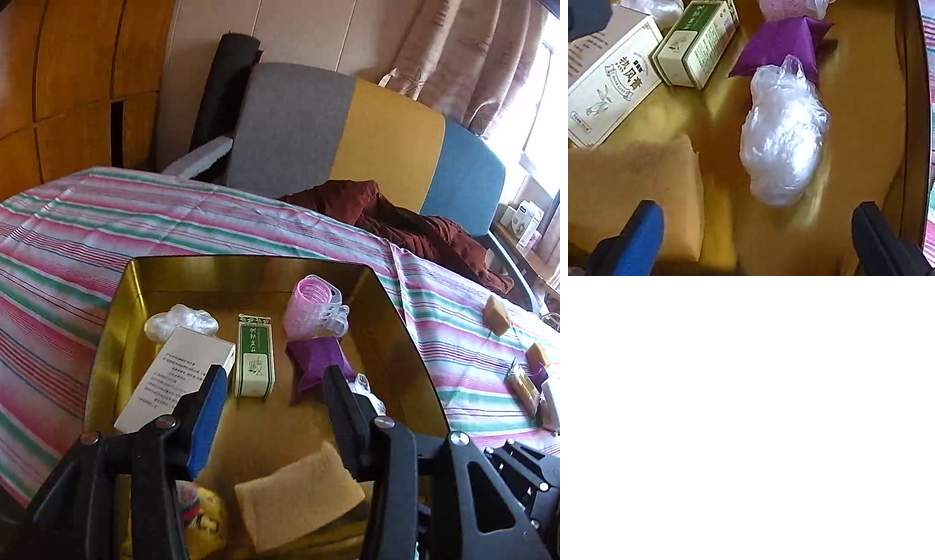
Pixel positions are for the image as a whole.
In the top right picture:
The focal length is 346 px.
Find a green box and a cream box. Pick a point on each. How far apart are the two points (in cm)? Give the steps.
Green box: at (697, 44), depth ~ 22.5 cm
Cream box: at (602, 86), depth ~ 21.3 cm
Difference across the image ~ 6.9 cm
Depth difference = 22.5 - 21.3 = 1.2 cm
Straight-line distance = sqrt(difference across the image**2 + depth difference**2) = sqrt(6.9**2 + 1.2**2) = 7.0 cm
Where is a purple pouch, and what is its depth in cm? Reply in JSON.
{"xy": [786, 44], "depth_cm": 20.7}
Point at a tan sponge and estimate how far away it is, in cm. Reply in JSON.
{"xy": [635, 187], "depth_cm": 14.8}
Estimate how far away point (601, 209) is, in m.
0.141
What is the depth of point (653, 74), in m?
0.243
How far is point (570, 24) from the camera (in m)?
0.111
